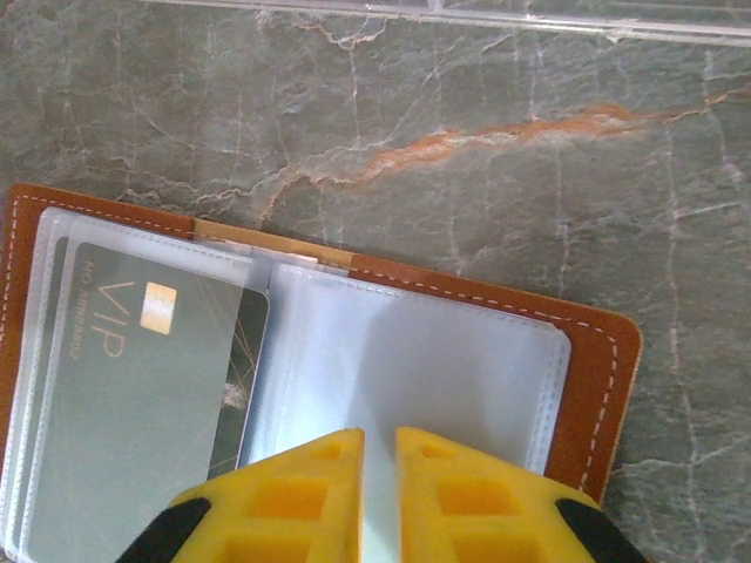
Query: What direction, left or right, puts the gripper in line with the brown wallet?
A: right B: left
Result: A
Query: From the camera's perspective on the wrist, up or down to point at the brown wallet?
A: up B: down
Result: A
